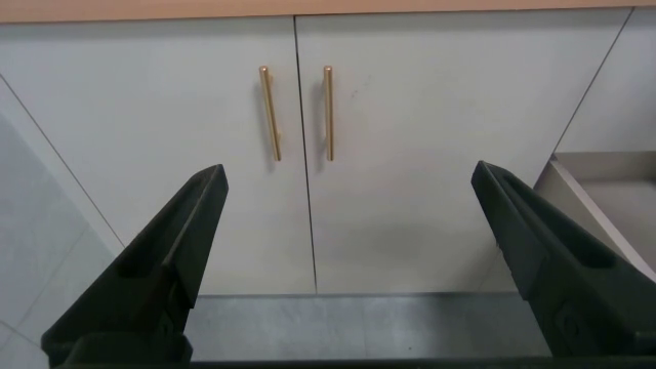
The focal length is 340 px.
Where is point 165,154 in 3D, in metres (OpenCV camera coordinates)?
(-0.250, -0.053, 0.516)

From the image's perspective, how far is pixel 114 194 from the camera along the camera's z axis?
1.895 feet

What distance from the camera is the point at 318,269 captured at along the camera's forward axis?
746mm

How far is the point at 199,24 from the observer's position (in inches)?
15.02

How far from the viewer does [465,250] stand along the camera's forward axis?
0.712m

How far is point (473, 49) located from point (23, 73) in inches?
22.69

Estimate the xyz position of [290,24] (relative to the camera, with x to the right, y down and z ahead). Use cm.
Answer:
(-4.1, -19.0, 38.3)

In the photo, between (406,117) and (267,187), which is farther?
(267,187)

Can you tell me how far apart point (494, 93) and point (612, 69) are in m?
0.152

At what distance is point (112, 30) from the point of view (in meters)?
0.386

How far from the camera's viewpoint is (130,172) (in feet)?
1.776

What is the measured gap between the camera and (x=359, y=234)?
2.172 ft

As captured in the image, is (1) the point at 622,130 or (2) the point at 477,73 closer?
(2) the point at 477,73

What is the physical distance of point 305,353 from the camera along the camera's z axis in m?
0.826

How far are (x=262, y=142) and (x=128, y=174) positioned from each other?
23.9 cm

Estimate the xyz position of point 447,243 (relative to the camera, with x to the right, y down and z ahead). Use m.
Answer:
(0.255, 0.116, 0.692)

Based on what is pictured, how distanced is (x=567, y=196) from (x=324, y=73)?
1.481 feet

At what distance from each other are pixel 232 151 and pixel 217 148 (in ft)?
0.071

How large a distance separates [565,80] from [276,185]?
0.448m

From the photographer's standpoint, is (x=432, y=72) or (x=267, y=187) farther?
(x=267, y=187)

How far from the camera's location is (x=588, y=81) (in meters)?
0.443
